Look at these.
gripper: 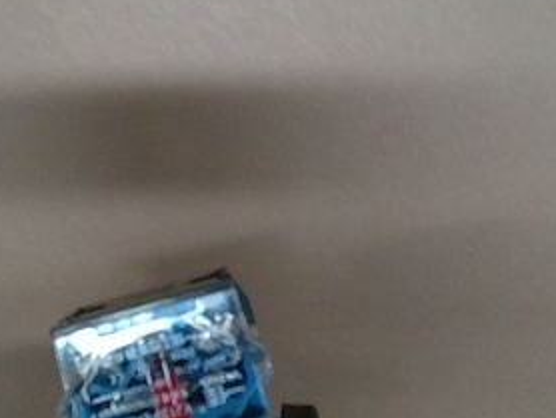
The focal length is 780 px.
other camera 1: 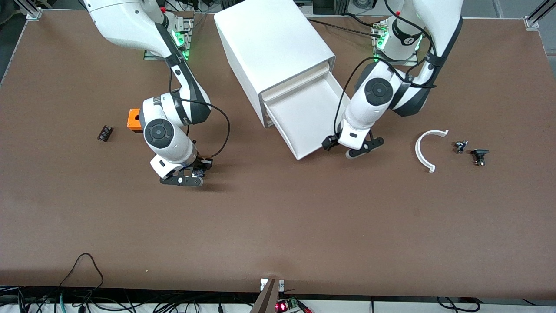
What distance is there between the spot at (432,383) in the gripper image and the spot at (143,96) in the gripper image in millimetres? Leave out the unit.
116
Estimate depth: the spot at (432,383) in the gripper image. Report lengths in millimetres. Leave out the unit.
229
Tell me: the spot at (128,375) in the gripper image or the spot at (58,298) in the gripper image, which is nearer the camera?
spot at (128,375) in the gripper image
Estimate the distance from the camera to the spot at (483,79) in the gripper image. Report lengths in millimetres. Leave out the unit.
211
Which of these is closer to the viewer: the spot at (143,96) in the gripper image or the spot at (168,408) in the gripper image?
spot at (168,408) in the gripper image
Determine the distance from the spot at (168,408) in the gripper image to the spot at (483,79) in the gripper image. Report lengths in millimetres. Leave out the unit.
127
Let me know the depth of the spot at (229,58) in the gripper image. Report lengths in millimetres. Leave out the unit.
205
